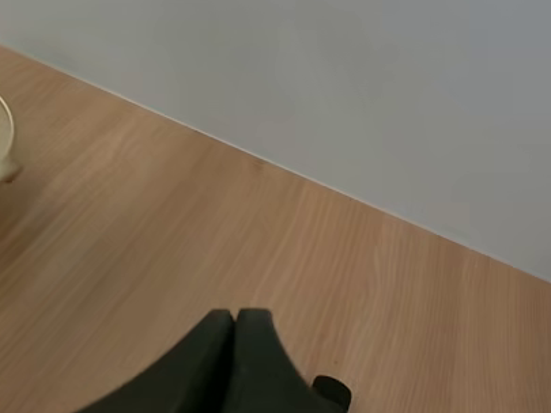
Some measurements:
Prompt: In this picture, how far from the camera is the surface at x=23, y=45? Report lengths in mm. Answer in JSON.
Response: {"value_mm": 537}

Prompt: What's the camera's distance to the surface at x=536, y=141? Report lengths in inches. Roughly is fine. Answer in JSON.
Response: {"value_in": 16}

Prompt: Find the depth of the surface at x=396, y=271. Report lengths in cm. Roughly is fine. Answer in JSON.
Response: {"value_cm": 46}

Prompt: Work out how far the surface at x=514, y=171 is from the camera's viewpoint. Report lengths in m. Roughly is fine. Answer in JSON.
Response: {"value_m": 0.44}

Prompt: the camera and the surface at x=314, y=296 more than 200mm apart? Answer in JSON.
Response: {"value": true}

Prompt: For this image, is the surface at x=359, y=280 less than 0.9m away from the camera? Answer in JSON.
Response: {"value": true}

